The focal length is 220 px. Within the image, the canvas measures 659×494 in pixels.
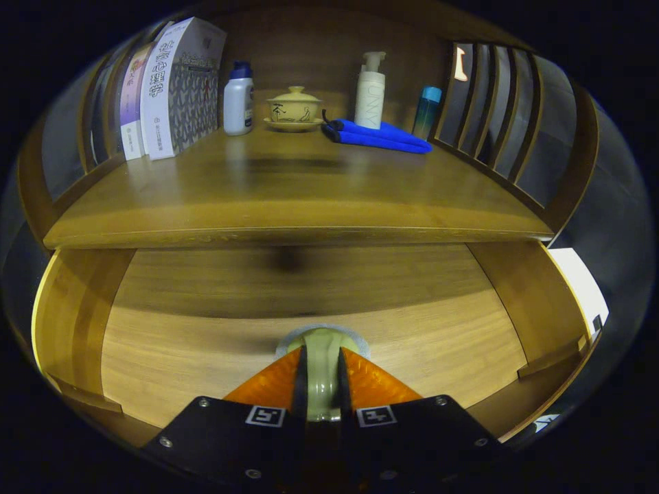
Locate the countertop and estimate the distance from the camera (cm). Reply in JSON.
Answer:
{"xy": [288, 199], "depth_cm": 12.9}

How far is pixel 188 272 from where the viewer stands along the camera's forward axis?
7.75 inches

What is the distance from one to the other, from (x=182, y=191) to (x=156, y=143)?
0.398 feet

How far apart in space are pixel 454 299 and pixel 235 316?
0.225m

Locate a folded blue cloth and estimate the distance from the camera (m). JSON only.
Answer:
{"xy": [378, 136], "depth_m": 0.244}

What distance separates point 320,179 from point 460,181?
167 mm

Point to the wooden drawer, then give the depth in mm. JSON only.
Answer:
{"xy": [185, 357], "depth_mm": 135}

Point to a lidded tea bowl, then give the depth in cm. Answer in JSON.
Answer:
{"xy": [294, 109], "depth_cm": 23.6}

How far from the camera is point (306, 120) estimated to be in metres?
0.259

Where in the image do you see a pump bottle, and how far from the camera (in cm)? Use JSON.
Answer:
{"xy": [370, 92], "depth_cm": 26.0}

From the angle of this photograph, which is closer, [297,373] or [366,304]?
[297,373]

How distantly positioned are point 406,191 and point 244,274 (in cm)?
16.8

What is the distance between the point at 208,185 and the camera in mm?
133

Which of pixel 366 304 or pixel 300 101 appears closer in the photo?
pixel 366 304

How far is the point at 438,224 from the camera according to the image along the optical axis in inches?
5.16

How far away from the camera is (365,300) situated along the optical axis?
0.662ft

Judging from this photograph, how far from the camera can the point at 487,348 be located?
17.1 centimetres

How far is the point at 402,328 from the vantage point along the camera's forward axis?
0.184 m

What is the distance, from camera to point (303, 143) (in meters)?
0.229

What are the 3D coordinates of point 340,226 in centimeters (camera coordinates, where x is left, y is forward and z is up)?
(-0.6, 11.6, 1.2)

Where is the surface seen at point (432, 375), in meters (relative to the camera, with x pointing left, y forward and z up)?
(-0.092, 0.151, -0.128)

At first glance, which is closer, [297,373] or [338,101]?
[297,373]

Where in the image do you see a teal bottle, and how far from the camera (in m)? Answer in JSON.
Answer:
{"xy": [427, 110], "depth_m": 0.279}
